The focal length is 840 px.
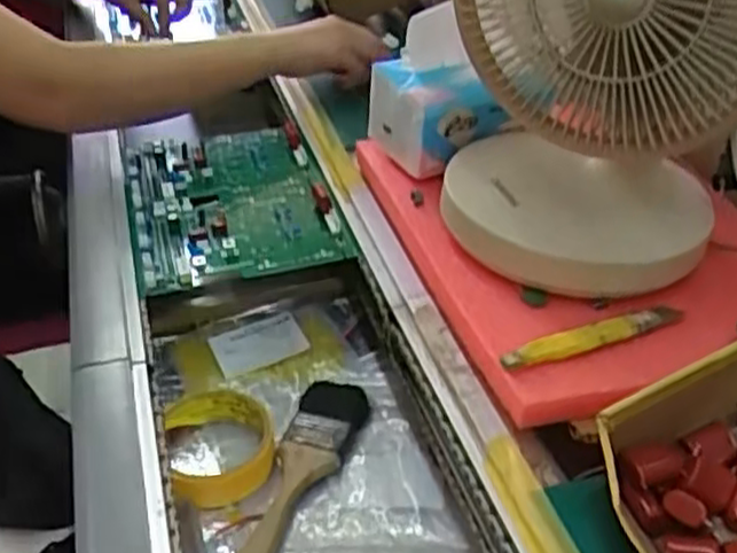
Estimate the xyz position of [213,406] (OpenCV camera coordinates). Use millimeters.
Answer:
(-116, 98, 636)

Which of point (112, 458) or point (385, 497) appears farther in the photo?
point (385, 497)

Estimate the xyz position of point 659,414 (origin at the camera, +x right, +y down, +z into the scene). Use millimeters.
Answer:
(157, 75, 451)

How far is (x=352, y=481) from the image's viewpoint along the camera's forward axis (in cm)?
59.4

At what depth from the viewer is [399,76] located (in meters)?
0.671

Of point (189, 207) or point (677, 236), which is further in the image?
point (189, 207)

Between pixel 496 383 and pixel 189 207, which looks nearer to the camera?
pixel 496 383

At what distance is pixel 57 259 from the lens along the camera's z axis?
832 mm

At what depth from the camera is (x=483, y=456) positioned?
0.500 metres

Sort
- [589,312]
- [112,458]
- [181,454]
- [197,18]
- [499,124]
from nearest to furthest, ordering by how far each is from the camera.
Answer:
[112,458] → [589,312] → [181,454] → [499,124] → [197,18]

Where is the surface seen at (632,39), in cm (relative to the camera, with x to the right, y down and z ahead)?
(15.5, -13.9, 49.0)

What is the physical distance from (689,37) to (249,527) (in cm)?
41.2

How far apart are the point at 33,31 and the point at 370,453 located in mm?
422

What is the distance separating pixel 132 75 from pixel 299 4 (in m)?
0.443

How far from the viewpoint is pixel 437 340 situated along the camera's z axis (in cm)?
57.9

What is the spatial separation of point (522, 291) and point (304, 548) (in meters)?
0.222

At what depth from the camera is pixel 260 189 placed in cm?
73.7

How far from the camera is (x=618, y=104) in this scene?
52.4 cm

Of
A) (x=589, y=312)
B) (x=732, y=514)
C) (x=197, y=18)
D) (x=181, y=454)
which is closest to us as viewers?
(x=732, y=514)

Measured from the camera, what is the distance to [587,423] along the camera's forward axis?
0.490m

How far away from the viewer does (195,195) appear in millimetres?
748

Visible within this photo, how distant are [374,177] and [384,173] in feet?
0.079

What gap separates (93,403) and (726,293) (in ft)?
1.390
